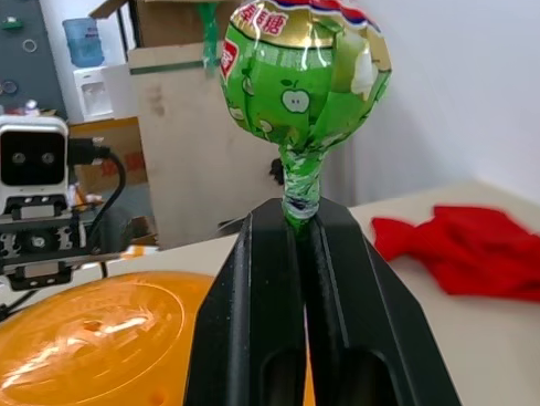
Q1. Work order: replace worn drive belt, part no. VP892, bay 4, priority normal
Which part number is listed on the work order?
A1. VP892

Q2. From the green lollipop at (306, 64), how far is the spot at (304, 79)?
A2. around 0.002 metres

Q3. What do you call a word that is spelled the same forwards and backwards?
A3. A palindrome

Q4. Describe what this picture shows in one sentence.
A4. A black gripper holds a green-wrapped lollipop upright above a pale table with an orange plastic item and a red cloth, with part of a robot, cardboard boxes and a water dispenser behind.

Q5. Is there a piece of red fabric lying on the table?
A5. Yes, there is.

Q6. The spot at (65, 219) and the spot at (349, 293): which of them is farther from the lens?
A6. the spot at (65, 219)

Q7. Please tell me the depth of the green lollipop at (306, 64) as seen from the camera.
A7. around 0.068 metres

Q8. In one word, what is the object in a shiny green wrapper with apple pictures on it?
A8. Lollipop

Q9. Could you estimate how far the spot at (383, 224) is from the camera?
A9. around 0.620 metres

